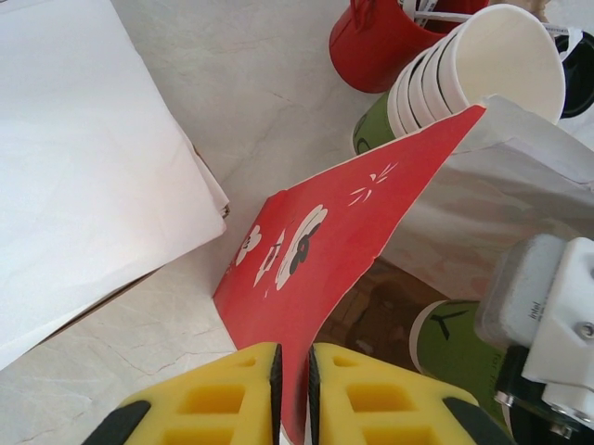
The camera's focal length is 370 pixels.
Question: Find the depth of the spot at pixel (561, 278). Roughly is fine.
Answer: 115 millimeters

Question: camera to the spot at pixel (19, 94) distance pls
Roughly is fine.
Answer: 244 millimeters

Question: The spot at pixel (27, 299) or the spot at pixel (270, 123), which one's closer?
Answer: the spot at pixel (27, 299)

